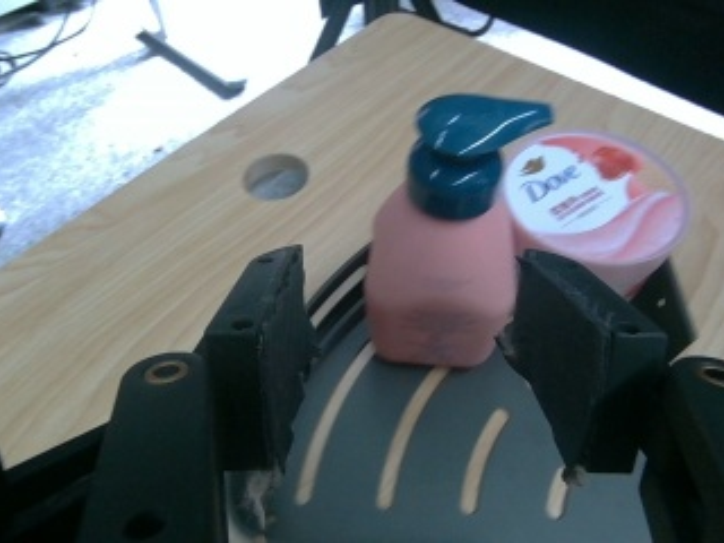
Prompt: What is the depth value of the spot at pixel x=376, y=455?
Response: 0.25 m.

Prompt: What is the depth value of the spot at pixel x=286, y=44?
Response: 1.52 m.

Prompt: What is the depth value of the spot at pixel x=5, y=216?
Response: 1.17 m.

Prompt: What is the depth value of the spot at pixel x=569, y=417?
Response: 0.08 m.

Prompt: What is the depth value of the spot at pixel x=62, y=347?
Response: 0.29 m.

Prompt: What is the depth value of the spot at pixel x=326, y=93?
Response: 0.43 m.

